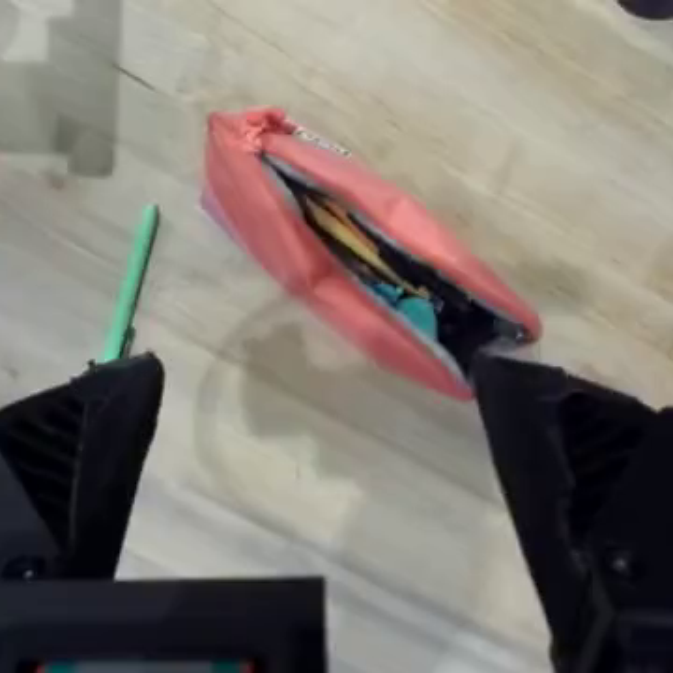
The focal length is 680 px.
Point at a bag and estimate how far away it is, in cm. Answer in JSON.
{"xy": [341, 236], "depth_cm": 42.4}
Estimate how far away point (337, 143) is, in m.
0.453
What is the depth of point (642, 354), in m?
0.471
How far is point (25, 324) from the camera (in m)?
0.455
